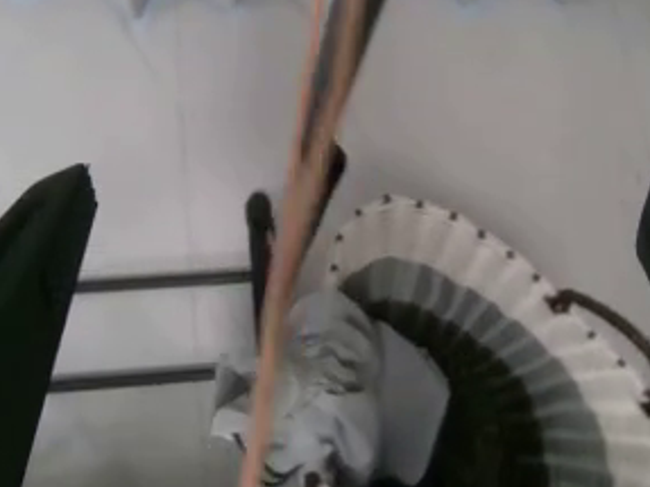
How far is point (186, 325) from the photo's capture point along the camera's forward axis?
1.122 metres

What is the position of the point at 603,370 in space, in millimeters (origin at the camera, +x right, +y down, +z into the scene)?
(281, 127, 749)

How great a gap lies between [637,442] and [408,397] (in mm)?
356

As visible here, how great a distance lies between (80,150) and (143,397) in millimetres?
402

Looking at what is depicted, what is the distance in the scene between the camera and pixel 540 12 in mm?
1327

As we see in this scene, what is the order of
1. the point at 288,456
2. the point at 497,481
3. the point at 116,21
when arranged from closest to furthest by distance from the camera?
the point at 288,456 < the point at 497,481 < the point at 116,21

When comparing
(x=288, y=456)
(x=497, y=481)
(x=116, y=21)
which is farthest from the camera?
(x=116, y=21)

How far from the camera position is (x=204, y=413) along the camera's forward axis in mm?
1096

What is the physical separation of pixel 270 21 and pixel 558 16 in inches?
20.89

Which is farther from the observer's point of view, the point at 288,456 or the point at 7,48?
the point at 7,48

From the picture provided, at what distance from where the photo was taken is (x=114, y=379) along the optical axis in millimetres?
1078

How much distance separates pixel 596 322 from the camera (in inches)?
40.77

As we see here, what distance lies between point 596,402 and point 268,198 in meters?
0.577

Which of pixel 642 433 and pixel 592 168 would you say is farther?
pixel 592 168

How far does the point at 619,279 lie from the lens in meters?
1.238

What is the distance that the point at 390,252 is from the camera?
0.847 metres

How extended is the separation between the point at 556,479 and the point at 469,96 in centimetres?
64.7

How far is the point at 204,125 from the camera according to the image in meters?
1.196

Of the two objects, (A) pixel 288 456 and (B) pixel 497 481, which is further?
(B) pixel 497 481

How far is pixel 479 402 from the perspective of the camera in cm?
104.5

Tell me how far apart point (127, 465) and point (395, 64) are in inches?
30.65

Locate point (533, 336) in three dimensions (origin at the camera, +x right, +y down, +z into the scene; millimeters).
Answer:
(238, 105, 848)

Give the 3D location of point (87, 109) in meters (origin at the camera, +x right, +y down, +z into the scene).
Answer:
(-0.388, -0.218, 1.175)
